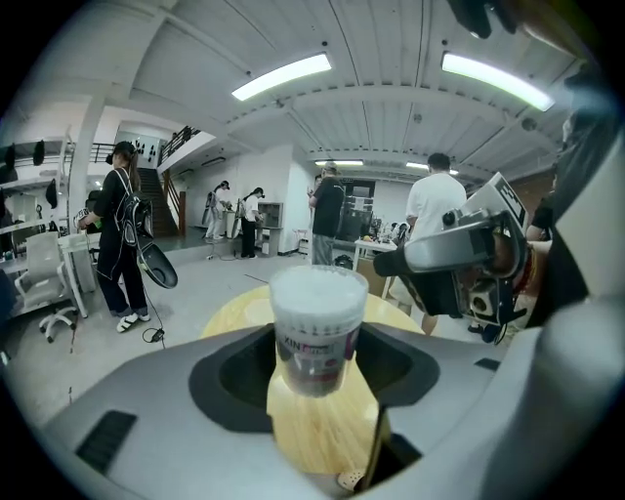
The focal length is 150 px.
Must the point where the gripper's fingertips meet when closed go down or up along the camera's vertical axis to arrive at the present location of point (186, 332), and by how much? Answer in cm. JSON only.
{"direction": "down", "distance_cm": 66.2}

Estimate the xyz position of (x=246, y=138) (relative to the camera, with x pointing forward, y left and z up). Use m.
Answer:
(2.777, 1.556, 2.679)

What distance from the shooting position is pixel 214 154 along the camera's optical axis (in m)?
3.530

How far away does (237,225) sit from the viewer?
119.91 inches

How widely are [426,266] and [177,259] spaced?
3.455m

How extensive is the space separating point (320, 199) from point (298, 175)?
2.411 meters

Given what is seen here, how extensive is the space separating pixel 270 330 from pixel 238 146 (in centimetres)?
472.1

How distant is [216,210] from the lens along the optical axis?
10.691 ft

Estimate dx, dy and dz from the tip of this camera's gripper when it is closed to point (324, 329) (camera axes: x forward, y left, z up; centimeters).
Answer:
(-4.5, 0.2, 1.7)

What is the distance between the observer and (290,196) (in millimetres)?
3399

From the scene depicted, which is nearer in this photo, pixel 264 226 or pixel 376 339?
pixel 376 339

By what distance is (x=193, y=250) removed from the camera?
2544 millimetres

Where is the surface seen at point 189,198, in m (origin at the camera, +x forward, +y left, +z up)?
(4.482, 4.690, 2.043)

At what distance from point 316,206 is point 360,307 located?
1.601m

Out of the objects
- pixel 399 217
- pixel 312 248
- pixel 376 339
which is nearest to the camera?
pixel 376 339

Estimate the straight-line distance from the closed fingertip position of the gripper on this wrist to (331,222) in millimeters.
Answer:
1549

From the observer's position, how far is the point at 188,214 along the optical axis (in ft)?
14.870

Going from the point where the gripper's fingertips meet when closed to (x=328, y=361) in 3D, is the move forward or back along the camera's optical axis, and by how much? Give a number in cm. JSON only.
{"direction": "back", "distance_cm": 4.0}

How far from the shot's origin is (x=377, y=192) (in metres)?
4.547

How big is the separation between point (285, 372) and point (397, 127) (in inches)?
134.35

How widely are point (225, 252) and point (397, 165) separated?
5.019 meters

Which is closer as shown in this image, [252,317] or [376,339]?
[376,339]

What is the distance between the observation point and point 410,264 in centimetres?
8.8

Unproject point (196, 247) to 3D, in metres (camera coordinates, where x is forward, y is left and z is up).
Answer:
(2.589, 2.401, 0.096)

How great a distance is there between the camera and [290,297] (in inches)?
2.85

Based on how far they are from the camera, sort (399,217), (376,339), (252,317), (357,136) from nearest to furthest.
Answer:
(376,339), (252,317), (357,136), (399,217)

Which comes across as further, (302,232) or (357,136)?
(302,232)
